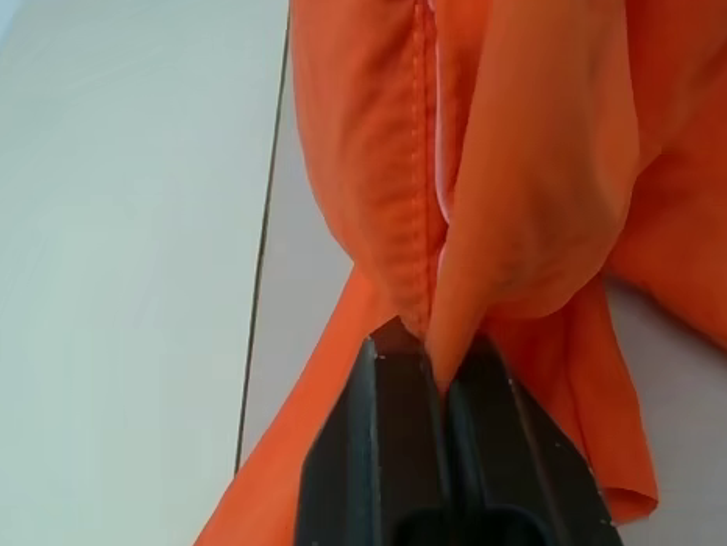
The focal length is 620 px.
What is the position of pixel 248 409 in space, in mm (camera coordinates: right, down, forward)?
(-55, 65, 289)

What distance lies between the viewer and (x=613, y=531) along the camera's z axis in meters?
0.061

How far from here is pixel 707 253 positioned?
21.0 centimetres

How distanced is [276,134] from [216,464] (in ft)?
0.738

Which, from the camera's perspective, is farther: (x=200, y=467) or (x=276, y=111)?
(x=276, y=111)

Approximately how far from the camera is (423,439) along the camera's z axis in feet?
0.213

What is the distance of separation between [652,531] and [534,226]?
0.515 ft

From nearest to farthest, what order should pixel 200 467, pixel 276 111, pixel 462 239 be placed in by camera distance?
pixel 462 239 → pixel 200 467 → pixel 276 111

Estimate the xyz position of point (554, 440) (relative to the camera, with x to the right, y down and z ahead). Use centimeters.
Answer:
(2.1, 1.9, 6.8)

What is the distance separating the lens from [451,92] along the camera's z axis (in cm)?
8.0

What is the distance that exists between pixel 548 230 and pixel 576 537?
37mm

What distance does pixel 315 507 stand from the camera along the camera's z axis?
62 mm

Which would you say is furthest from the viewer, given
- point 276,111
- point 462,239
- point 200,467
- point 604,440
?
point 276,111

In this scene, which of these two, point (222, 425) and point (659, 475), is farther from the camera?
point (222, 425)

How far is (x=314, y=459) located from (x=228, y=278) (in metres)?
0.292

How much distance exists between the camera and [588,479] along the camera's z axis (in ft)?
0.213

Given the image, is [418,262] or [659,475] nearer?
[418,262]

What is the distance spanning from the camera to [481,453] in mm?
65

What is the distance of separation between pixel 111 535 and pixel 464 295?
267 millimetres

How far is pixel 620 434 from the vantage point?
0.590ft

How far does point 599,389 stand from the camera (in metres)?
0.190

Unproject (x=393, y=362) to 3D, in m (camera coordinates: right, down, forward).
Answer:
(0.004, 0.011, 0.074)
